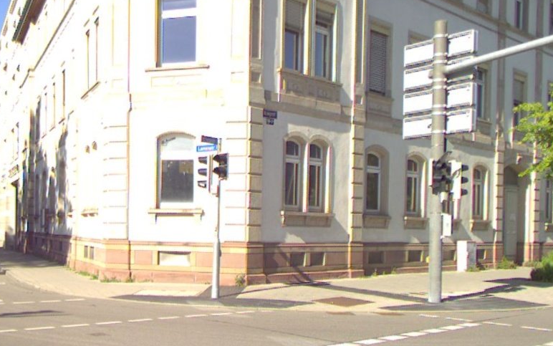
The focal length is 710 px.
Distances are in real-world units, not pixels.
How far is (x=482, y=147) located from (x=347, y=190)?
30.1 ft

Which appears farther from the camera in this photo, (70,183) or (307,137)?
(70,183)

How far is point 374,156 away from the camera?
23946 mm

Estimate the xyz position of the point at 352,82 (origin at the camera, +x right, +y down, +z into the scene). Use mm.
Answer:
(2105, -2509, 22100)

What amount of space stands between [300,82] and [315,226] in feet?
12.7

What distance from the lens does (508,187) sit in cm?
3067

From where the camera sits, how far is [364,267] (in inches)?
874

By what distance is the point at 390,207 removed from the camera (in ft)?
79.4

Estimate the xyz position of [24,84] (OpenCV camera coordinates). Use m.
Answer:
(-14.11, -4.97, 38.85)

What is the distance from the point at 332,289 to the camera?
1778cm

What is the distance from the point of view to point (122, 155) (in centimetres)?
1882

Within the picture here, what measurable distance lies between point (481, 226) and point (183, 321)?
19.6 m

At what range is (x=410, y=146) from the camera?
24.9 metres

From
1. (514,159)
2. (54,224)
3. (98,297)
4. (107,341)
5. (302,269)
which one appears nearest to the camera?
(107,341)

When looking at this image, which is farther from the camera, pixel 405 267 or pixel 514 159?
pixel 514 159

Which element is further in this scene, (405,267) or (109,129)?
(405,267)

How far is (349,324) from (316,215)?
8.44m

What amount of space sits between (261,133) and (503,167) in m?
14.6

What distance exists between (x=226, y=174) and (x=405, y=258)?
34.1 ft

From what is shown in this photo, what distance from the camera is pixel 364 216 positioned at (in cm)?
2245

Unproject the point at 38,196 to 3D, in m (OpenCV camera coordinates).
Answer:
(-11.87, 1.04, 34.45)

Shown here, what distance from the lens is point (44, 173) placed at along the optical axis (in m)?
32.2

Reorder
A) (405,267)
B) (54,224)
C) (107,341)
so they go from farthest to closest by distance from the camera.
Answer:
(54,224)
(405,267)
(107,341)
